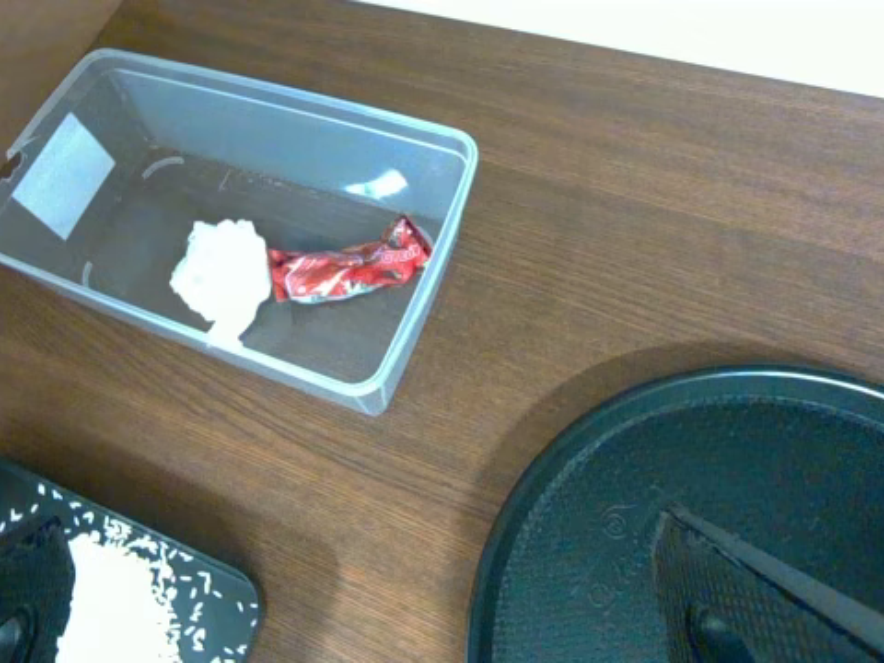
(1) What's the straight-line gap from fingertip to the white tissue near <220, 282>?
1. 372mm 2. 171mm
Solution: 1.
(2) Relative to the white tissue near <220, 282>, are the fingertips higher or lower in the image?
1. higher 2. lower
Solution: 2.
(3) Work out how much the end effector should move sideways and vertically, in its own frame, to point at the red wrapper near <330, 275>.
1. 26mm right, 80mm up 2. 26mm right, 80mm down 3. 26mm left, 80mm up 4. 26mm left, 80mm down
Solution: 4.
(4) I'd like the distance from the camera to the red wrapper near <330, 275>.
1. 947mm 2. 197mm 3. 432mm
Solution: 3.
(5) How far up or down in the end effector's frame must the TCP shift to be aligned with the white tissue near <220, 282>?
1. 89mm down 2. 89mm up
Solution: 1.
